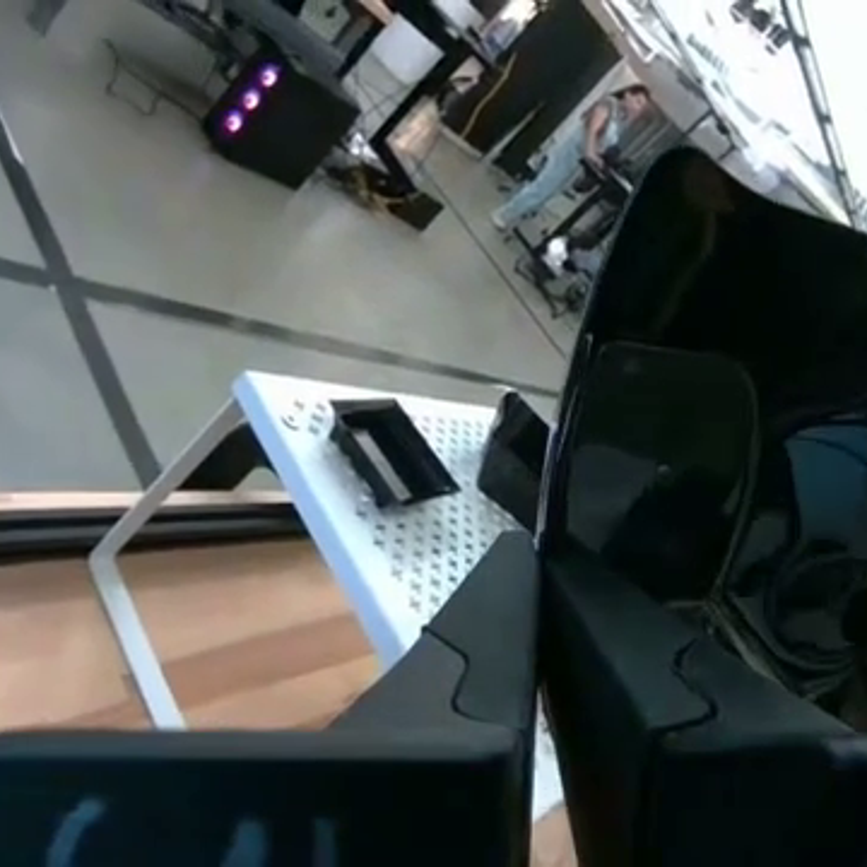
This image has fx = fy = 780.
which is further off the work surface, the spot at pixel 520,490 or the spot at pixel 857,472 spot at pixel 857,472
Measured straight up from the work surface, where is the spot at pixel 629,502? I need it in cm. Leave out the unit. 31.0
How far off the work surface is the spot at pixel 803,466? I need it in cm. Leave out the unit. 33.3
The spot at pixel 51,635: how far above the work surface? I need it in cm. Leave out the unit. 0.0
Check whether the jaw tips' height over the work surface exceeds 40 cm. nope
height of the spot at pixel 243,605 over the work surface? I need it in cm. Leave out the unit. 0.0
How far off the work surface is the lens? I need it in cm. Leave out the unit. 34.7
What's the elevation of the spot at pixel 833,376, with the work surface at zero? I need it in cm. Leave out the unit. 34.6
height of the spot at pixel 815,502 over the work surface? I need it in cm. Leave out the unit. 33.0
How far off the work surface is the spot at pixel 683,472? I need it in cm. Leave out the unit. 31.8
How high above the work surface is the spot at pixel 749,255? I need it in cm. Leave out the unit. 34.8
